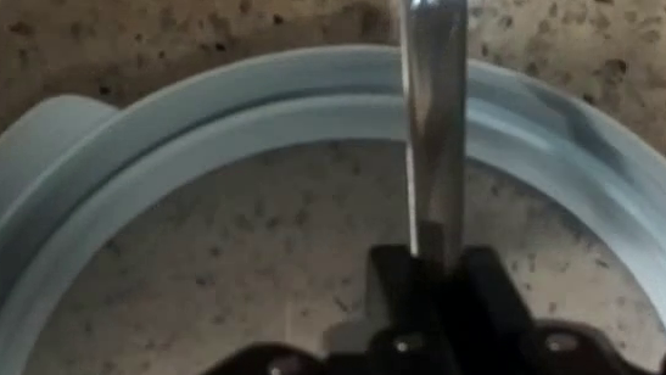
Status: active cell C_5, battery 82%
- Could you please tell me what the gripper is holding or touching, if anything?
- A shiny metal rod or handle
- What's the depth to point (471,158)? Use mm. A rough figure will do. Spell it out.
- one hundred ninety-seven millimetres
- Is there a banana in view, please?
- No, there isn't.
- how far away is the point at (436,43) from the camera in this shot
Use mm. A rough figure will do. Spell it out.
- one hundred fifty-five millimetres
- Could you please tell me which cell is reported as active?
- The active cell is C_5.
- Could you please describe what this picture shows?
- A dark gripper is at a shiny metal rod or handle above a pale, round, rimmed object with a clear middle, which lies on a brown speckled surface.
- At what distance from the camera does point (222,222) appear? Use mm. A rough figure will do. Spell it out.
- one hundred ninety-two millimetres
